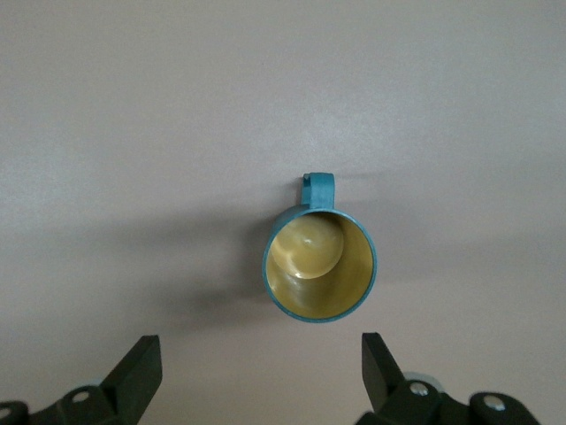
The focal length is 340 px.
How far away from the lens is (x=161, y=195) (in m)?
0.322

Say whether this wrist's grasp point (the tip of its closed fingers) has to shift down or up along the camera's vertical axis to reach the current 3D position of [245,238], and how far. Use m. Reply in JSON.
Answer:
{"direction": "up", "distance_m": 0.036}

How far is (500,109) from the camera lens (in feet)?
1.047

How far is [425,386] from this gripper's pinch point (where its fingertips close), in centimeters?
8.1

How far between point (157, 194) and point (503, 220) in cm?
33.4

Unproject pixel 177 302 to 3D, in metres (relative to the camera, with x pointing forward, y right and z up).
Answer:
(0.333, -0.105, -0.086)

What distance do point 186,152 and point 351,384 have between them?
0.282 m

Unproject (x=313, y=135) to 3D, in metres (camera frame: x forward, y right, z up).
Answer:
(0.319, 0.026, 0.073)

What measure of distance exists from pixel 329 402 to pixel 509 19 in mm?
406

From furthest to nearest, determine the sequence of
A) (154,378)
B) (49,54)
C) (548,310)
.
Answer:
(548,310)
(49,54)
(154,378)

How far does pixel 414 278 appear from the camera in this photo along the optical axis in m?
0.335

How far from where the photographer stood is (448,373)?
346 millimetres

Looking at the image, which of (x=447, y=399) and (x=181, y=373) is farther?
(x=181, y=373)

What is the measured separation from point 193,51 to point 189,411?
0.350 m

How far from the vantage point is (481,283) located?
13.27 inches

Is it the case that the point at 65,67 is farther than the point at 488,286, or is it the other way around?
the point at 488,286

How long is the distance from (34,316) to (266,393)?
0.793 feet

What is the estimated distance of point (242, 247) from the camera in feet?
1.079

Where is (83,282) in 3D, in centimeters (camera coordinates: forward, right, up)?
(32.9, -19.5, -6.7)

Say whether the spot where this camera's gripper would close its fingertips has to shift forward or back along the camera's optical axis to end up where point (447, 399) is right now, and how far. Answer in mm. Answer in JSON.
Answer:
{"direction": "back", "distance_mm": 58}

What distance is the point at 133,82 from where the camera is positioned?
31.1cm

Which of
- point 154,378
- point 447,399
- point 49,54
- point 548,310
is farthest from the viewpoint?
point 548,310

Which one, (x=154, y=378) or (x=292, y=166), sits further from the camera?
(x=292, y=166)

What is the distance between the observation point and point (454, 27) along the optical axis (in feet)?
1.019

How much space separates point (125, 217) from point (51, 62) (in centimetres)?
15.4

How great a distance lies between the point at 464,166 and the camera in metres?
0.324

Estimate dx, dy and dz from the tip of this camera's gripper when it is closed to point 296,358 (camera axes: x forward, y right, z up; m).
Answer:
(0.178, 0.022, -0.085)
